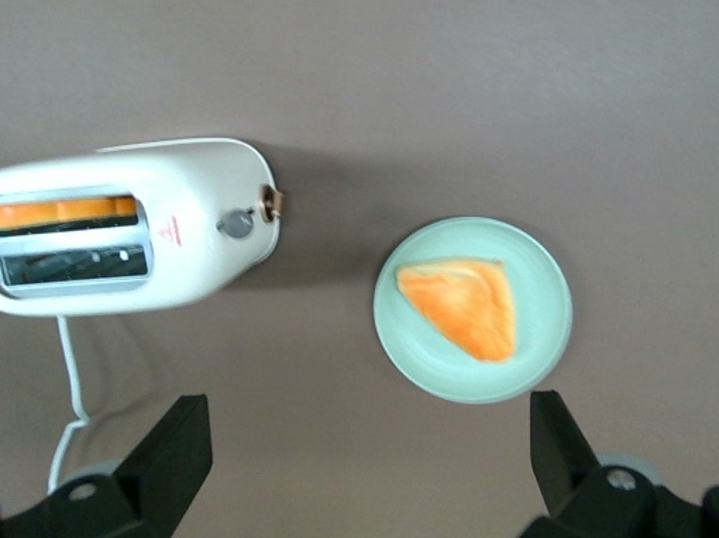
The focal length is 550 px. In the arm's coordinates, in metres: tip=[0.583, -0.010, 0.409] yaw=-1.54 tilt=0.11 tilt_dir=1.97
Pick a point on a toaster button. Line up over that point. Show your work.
Toaster button: pixel (236, 224)
Where the gripper would land: (443, 184)
Error right in the image ≈ -0.157 m
Error up in the image ≈ -0.010 m
Image right, in the arm's axes = (cos(yaw), sin(yaw)) = (cos(-1.54), sin(-1.54)) = (0.031, -1.000)
Image up, in the arm's axes = (-sin(yaw), cos(yaw)) = (1.000, 0.031)
Move = error right * image right + error up * image up = -0.157 * (0.031, -1.000) + (-0.010) * (1.000, 0.031) = (-0.015, 0.157) m
Target = tip + move = (0.583, -0.010) + (-0.015, 0.157) = (0.568, 0.147) m
Length of the move = sqrt((-0.015)^2 + 0.157^2) = 0.158 m
Lined up to begin with (within 0.02 m)? 0.158 >= 0.02, so no
